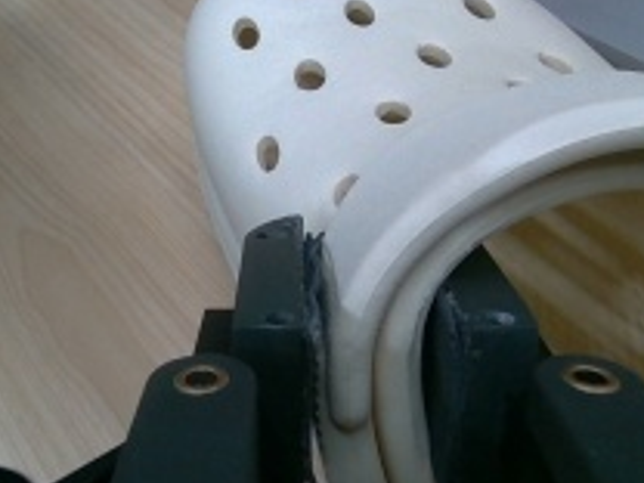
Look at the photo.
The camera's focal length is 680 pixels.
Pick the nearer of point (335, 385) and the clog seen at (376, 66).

point (335, 385)

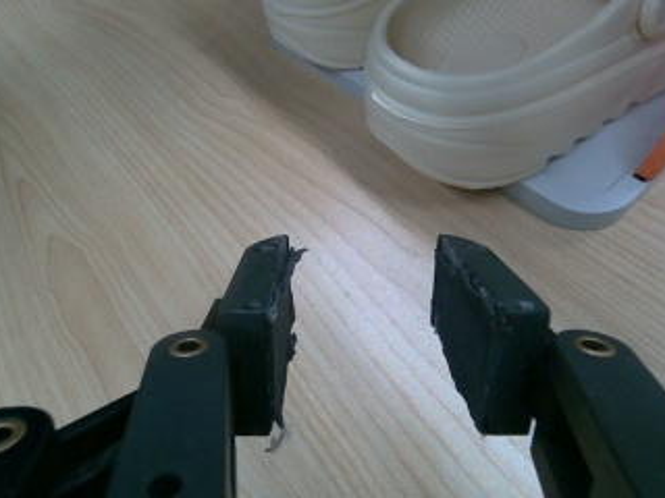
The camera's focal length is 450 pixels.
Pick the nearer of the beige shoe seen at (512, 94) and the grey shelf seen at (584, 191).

the beige shoe

